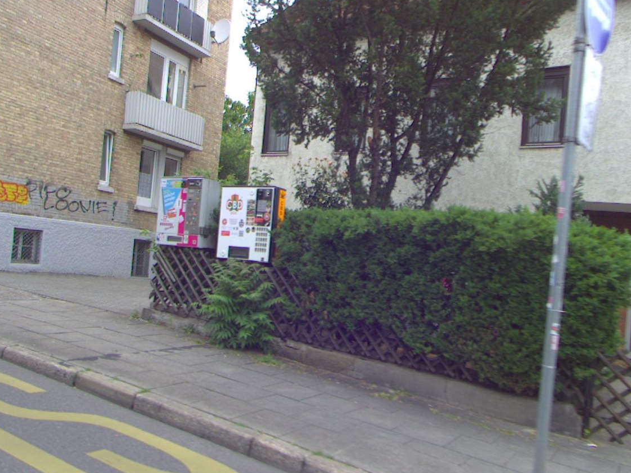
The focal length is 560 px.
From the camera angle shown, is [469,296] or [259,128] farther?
[259,128]

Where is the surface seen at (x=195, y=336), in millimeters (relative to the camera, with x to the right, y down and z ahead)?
(-1739, 1401, 8086)

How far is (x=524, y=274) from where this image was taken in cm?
558

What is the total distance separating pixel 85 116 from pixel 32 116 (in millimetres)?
1652

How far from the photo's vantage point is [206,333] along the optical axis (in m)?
8.15

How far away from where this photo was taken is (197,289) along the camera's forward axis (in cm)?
853

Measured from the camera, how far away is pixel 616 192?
34.0 ft

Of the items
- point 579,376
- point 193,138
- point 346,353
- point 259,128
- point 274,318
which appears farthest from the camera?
point 193,138

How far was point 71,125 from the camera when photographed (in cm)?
1590

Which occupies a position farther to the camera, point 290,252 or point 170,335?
point 170,335

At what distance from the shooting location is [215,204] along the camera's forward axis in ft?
28.2

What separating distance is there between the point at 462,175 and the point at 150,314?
7020mm

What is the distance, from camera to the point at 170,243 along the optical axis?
8.70m

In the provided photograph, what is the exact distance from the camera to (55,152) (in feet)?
50.9

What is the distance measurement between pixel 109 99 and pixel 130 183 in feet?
8.25

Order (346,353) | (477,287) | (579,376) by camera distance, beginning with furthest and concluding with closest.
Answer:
(346,353) > (477,287) > (579,376)

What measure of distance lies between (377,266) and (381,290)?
0.92ft

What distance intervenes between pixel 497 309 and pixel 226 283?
364cm

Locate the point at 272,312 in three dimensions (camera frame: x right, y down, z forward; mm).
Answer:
(-592, 1014, 7632)

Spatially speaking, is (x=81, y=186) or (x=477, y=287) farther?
(x=81, y=186)

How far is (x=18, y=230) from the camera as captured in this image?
579 inches

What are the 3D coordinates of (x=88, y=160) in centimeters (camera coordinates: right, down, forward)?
(-658, -211, 1646)

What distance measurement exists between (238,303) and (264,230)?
1041 mm
